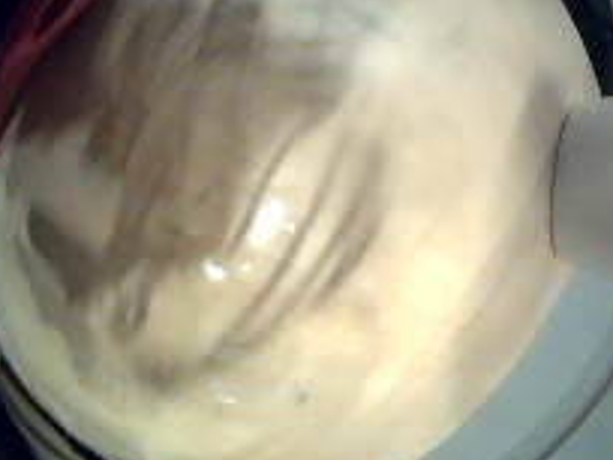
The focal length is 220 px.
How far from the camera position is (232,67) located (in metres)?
0.070

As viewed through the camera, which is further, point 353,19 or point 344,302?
point 344,302

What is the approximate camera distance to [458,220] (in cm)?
10.0

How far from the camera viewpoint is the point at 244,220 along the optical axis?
0.286 feet

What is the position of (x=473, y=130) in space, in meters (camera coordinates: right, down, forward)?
(0.082, -0.051, 0.086)

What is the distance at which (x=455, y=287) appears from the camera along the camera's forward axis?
0.113m

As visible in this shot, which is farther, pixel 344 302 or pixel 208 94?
pixel 344 302

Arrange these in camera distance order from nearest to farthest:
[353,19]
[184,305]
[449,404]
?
[353,19] → [184,305] → [449,404]

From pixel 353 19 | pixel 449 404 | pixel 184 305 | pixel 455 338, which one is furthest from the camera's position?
pixel 449 404

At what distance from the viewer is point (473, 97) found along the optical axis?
0.265ft

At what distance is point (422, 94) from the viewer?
7.9 cm

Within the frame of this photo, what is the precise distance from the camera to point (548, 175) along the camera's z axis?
101 millimetres

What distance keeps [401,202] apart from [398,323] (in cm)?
6.8

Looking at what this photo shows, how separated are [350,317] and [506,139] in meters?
0.134

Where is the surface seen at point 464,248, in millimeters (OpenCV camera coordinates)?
(87, 12, 105)

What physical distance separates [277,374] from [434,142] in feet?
0.463

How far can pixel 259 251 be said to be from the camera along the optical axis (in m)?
0.091

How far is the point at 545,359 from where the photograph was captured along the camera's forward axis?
0.263 m

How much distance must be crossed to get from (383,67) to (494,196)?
0.095 meters

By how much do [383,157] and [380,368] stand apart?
0.123m

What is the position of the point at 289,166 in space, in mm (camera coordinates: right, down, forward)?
(-7, -23, 83)

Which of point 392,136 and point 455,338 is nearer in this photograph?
point 392,136

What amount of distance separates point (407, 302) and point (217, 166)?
0.358 ft
